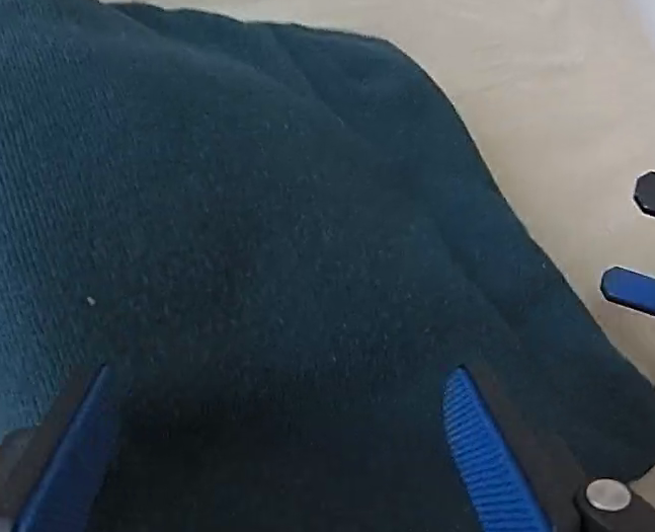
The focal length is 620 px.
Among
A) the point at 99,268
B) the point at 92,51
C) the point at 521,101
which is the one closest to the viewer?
the point at 99,268

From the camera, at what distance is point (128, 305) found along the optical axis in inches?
5.82

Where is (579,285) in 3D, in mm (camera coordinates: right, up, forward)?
(142, -13, 328)

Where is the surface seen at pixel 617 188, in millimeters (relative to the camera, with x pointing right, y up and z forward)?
(221, 53, 431)

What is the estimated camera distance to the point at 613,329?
32.1 centimetres

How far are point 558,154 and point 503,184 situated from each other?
0.309 feet

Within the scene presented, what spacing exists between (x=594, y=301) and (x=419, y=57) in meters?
0.19

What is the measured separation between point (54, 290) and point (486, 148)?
28.7cm

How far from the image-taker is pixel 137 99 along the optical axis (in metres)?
0.17

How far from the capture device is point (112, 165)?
161 mm

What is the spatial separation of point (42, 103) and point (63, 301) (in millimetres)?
60

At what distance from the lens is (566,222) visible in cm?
36.0

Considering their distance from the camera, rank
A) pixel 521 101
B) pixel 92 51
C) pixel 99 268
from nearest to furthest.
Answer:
pixel 99 268 < pixel 92 51 < pixel 521 101

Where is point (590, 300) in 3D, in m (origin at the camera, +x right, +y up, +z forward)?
(0.147, -0.022, 0.325)

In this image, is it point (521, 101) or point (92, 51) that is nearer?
point (92, 51)

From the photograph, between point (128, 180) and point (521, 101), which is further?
point (521, 101)

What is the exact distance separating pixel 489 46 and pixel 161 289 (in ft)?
1.32

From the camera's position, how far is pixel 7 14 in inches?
6.70

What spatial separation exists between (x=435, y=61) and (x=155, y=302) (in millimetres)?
312

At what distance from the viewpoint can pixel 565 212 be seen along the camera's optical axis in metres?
0.37

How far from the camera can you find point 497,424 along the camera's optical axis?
9.4 centimetres

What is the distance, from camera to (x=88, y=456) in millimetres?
91

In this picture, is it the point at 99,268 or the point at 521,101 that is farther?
the point at 521,101
